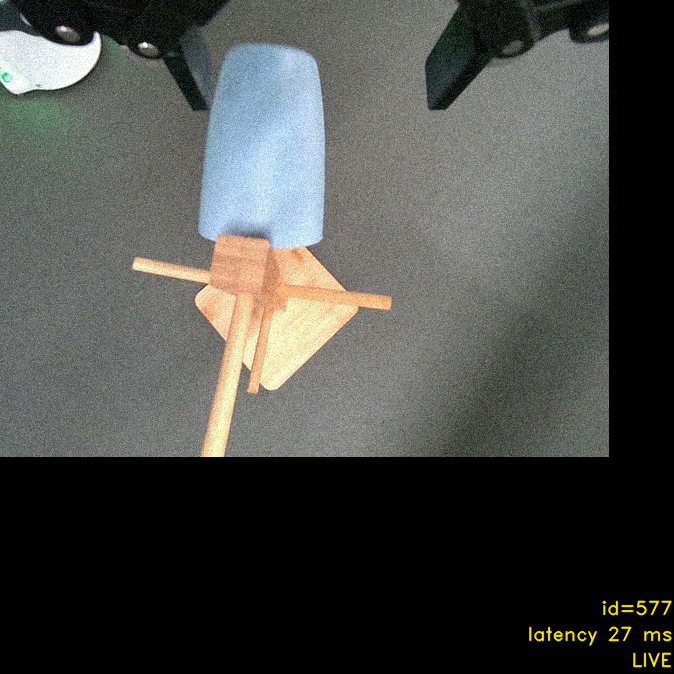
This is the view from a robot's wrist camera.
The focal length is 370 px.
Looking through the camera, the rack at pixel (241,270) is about 16.5cm away.
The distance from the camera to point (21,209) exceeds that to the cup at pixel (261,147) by 34.7cm.
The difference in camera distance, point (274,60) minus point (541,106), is -37.8cm.
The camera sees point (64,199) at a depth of 54.3cm.
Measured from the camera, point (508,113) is 57.2cm away.
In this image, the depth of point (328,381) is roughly 48.3cm.
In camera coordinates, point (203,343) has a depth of 49.6cm.
